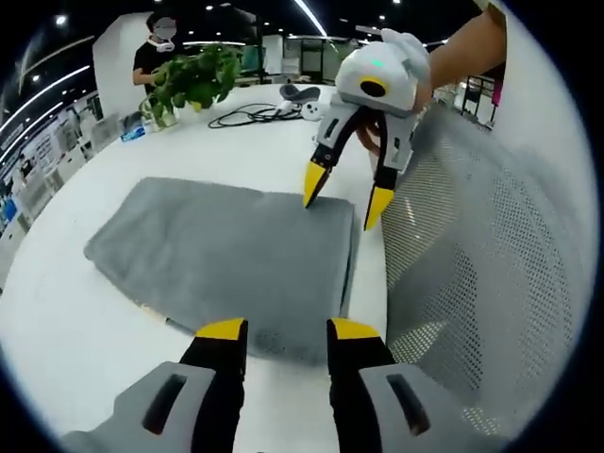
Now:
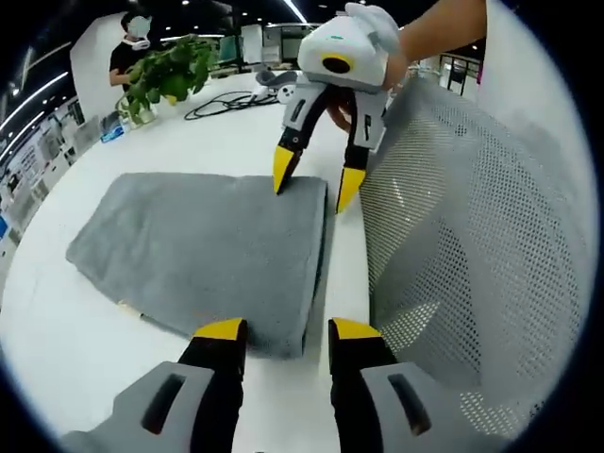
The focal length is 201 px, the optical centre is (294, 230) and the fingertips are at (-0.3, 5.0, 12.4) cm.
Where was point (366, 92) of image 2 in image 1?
[396, 116]
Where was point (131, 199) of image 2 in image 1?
[156, 204]
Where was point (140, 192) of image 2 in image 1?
[165, 198]
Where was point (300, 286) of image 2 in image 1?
[327, 300]
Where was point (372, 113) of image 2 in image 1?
[401, 137]
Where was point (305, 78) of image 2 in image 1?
[339, 98]
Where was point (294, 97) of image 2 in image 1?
[327, 116]
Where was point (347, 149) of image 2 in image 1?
[377, 169]
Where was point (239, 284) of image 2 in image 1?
[266, 296]
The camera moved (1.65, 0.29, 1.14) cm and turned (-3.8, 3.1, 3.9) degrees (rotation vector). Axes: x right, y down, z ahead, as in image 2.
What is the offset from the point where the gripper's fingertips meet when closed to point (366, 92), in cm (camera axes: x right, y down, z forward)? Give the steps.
In image 1: (396, 116)
Lens distortion: too large to triangulate
Depth: about 15.2 cm
Right of the camera: about 7.0 cm
Down from the camera: about -13.4 cm
Offset = (right, down, depth) - fingertips = (7.0, -13.4, 15.2) - (-0.3, 5.0, 12.4) = (7.3, -18.4, 2.8) cm
Is that point where the fingertips would close? no
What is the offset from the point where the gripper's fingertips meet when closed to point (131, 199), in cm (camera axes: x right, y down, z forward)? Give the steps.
In image 1: (156, 204)
Lens distortion: too large to triangulate
Depth: about 20.1 cm
Right of the camera: about -22.0 cm
Down from the camera: about -4.1 cm
Offset = (right, down, depth) - fingertips = (-22.0, -4.1, 20.1) - (-0.3, 5.0, 12.4) = (-21.7, -9.1, 7.7) cm
Is that point where the fingertips would close? no
